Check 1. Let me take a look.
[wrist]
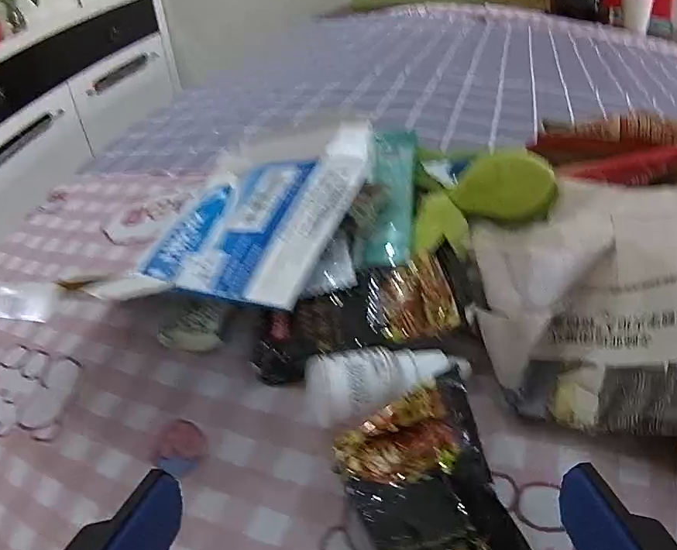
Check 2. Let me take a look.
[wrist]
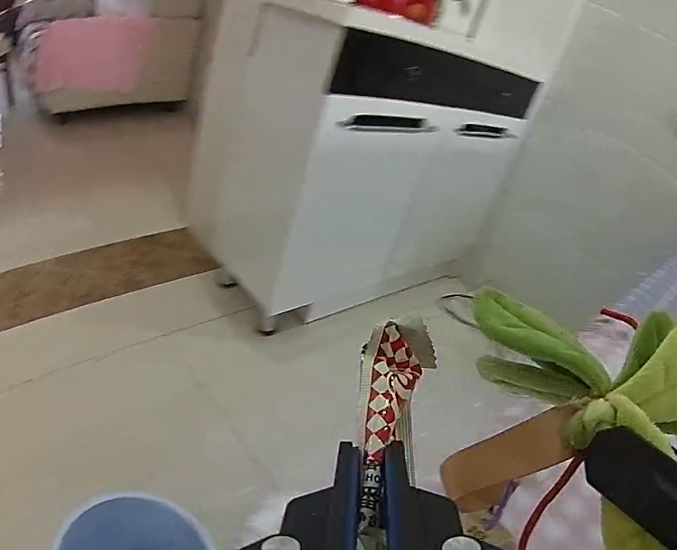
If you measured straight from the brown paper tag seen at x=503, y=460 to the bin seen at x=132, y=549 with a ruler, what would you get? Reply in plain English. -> Best guess: 77.0cm.
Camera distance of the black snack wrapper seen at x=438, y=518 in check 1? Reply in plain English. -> The depth is 12.1cm.
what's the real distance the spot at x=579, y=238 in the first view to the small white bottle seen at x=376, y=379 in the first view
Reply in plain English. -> Around 9.6cm, point to point.
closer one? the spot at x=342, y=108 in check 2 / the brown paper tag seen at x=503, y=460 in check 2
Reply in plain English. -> Pretty sure it's the brown paper tag seen at x=503, y=460 in check 2.
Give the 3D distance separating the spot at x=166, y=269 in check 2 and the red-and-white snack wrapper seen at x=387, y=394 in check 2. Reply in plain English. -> About 141.3cm.
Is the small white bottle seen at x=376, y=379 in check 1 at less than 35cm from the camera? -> yes
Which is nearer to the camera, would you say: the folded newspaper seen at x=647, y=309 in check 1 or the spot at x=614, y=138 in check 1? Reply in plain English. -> The folded newspaper seen at x=647, y=309 in check 1, it seems.
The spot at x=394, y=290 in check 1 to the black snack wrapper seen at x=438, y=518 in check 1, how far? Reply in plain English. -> 10.5cm or so.
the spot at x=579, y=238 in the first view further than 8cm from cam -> yes
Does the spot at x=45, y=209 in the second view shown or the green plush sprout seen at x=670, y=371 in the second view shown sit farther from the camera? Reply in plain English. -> I'd go with the spot at x=45, y=209 in the second view shown.
